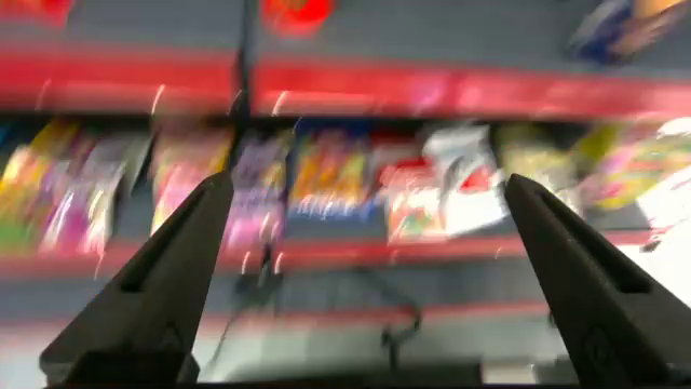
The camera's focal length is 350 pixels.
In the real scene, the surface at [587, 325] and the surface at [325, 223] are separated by 61cm, point to point.
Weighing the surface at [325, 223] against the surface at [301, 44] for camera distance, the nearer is the surface at [301, 44].
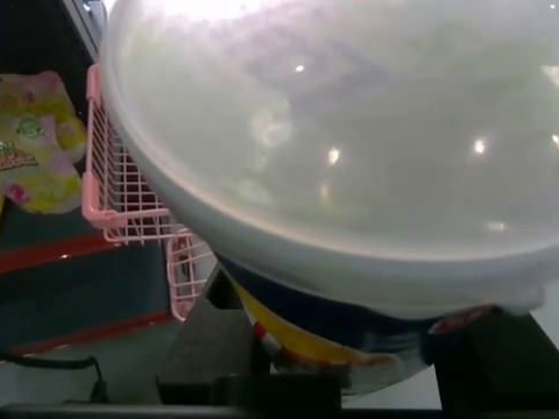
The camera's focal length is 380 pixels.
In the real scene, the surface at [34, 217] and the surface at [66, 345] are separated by 50cm, point to point.
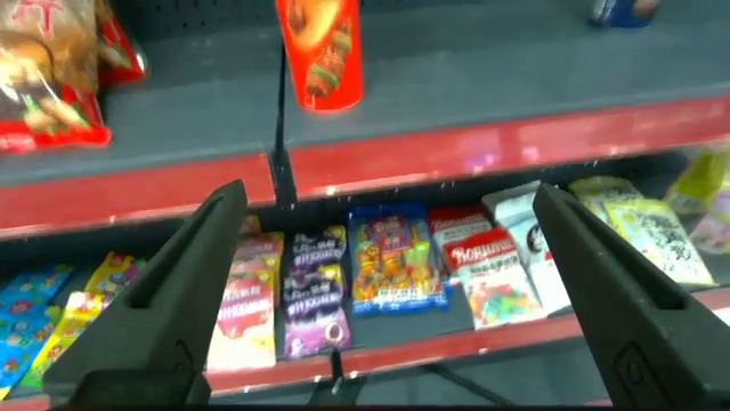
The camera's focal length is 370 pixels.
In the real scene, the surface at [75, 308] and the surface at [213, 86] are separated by 55cm, point to point.
